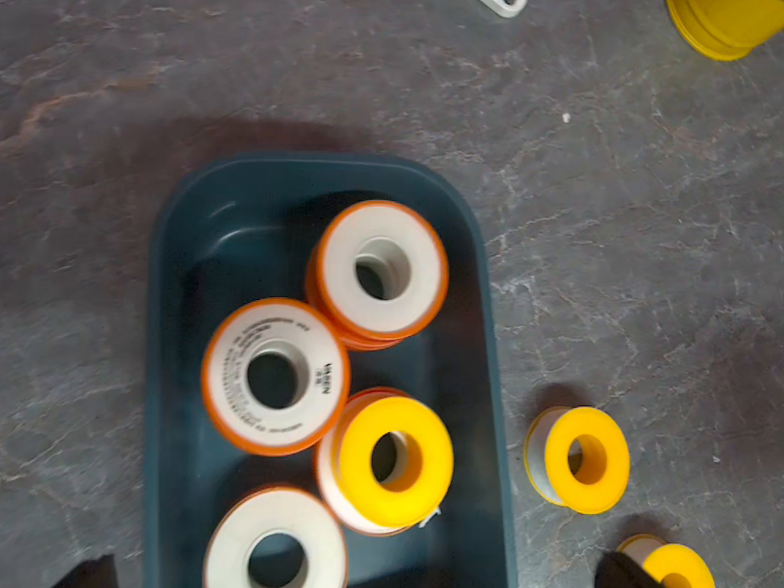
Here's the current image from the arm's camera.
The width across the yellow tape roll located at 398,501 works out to 6cm.
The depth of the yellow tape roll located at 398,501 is 24cm.
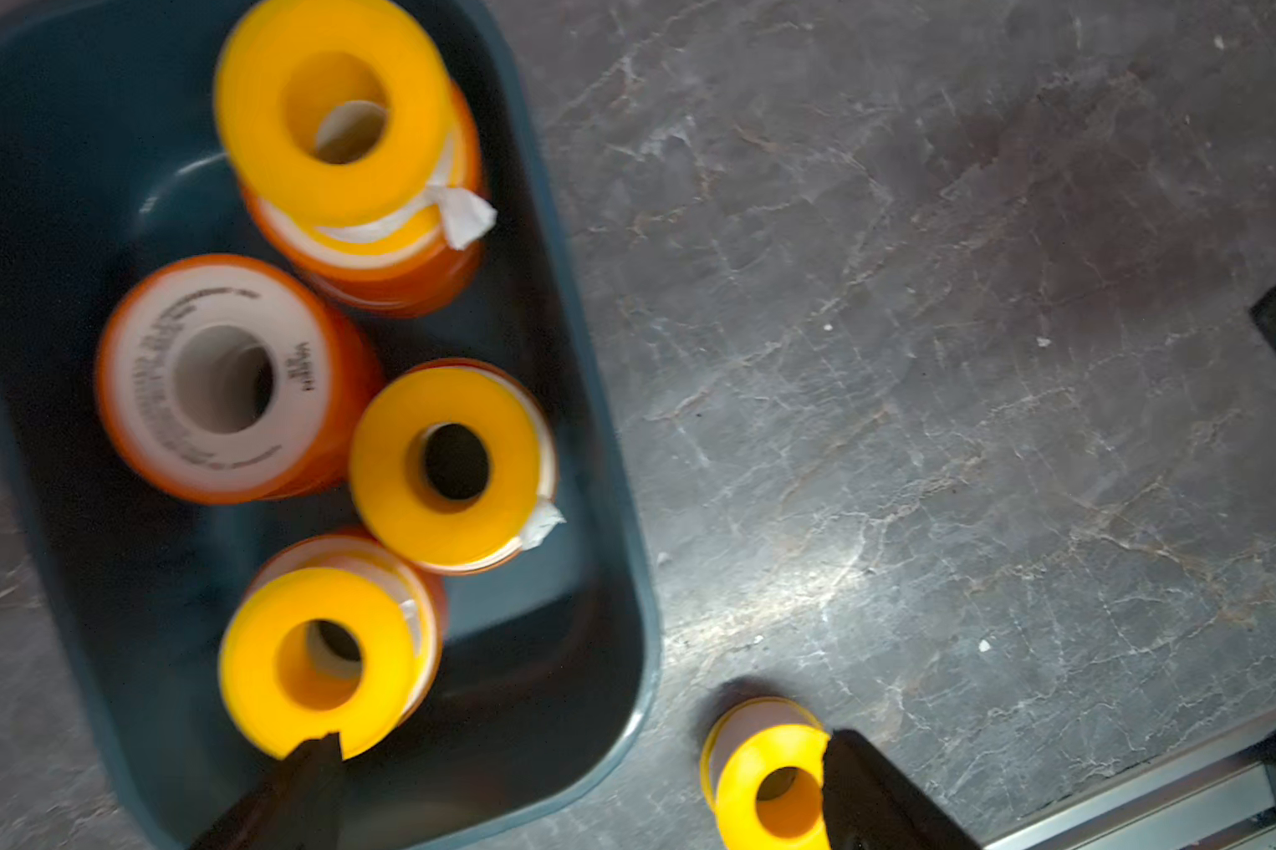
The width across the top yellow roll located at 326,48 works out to 6cm.
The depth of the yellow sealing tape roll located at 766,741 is 22cm.
